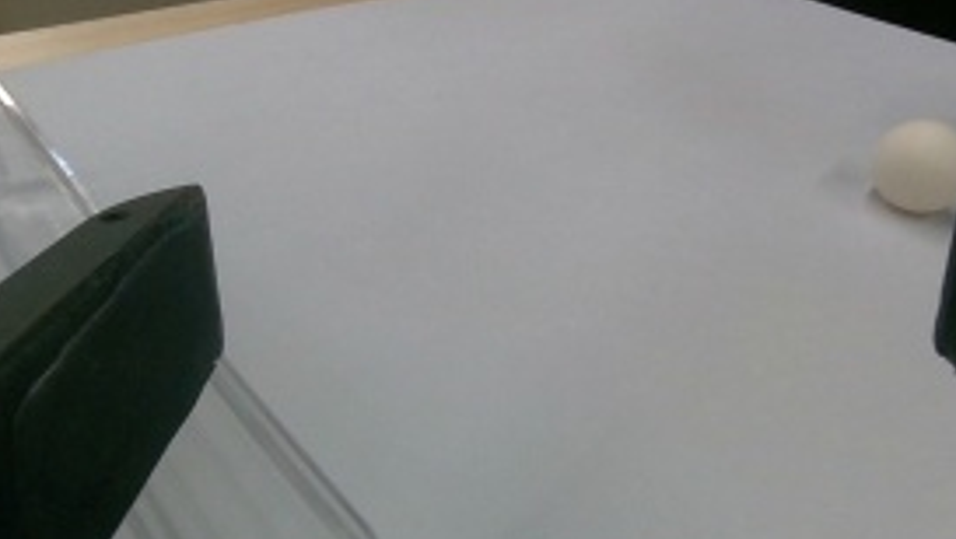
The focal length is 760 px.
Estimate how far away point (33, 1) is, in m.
1.40
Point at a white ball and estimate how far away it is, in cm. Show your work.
Location: (926, 159)
Edge pixels: (924, 120), (924, 211)
Span in the image = 211 − 120 = 91 px
Real span ≈ 3.8 cm
Depth = focal length × real span ÷ span in the image = 760 × 3.8 ÷ 91 = 31.7 cm
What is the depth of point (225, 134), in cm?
33.6
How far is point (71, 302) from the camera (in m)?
0.06
